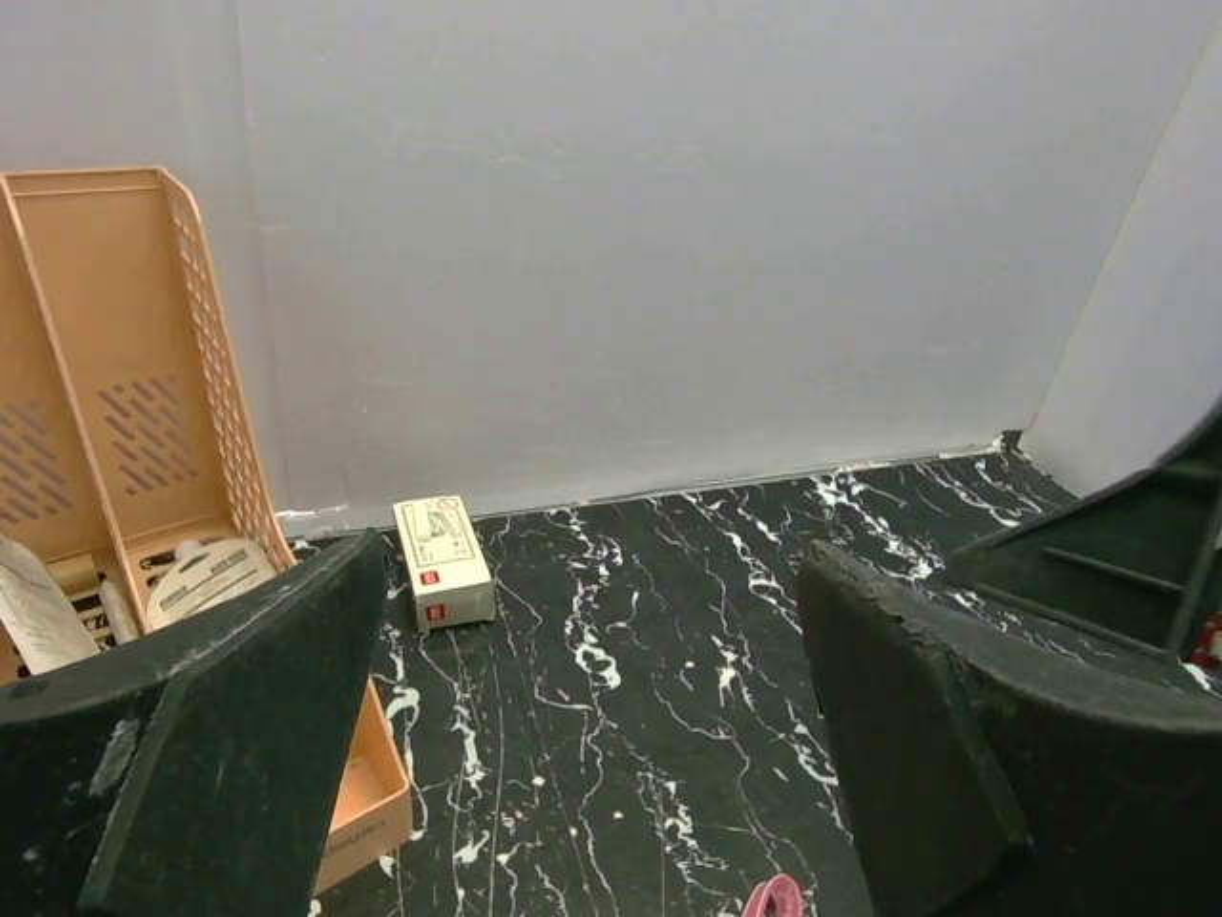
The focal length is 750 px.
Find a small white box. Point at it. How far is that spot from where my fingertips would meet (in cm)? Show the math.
Where the fingertips would meet: at (587, 559), depth ~ 14.9 cm
Small white box: at (447, 572), depth ~ 52.1 cm
Ahead = object depth - fingertip depth = 52.1 - 14.9 = 37.2 cm
Right of the fingertips ~ -10.2 cm
Down from the fingertips ~ 5.6 cm
Straight-line distance = sqrt(ahead**2 + right**2 + down**2) = sqrt(37.2**2 + (-10.2)**2 + 5.6**2) = 39.0 cm
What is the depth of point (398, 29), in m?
0.47
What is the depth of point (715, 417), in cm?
70.4
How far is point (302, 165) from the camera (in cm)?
49.3
